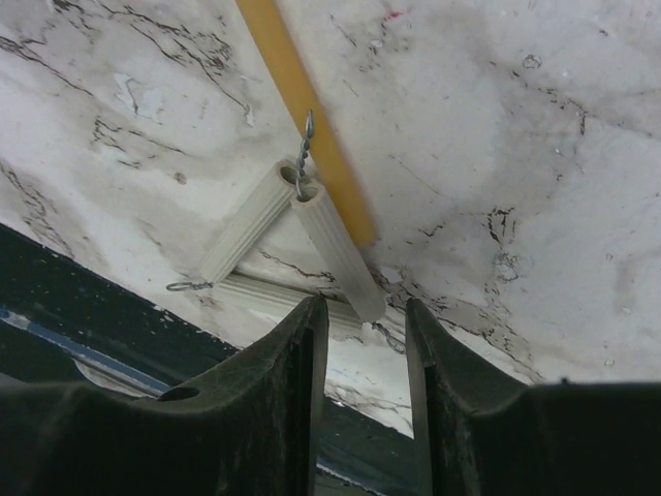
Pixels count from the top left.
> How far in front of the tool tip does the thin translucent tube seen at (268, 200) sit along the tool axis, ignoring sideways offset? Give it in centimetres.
Roughly 1.8 centimeters.
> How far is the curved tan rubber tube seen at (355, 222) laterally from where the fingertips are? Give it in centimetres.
0.3 centimeters to the left.
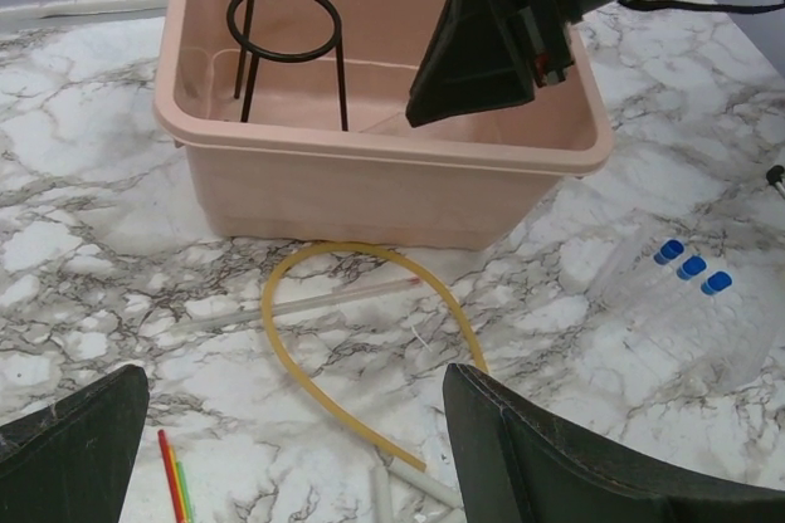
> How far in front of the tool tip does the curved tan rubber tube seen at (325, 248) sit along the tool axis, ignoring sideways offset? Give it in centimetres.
Roughly 24.8 centimeters.
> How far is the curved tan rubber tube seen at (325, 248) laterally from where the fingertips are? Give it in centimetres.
1.0 centimeters to the right.
